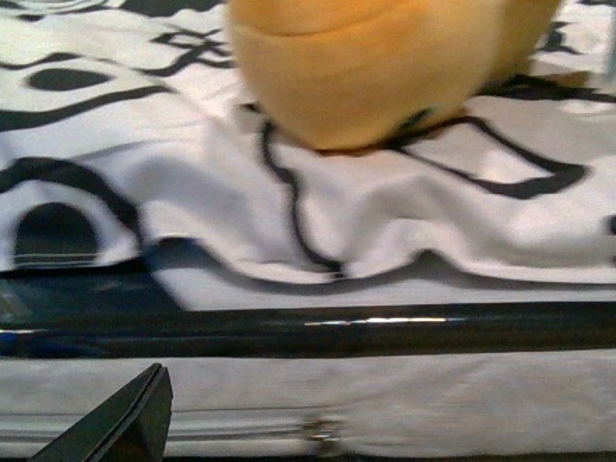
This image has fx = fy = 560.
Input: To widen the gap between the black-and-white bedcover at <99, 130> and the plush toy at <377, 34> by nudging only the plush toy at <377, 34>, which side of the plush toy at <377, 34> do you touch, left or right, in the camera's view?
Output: left
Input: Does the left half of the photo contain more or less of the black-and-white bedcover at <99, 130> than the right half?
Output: more
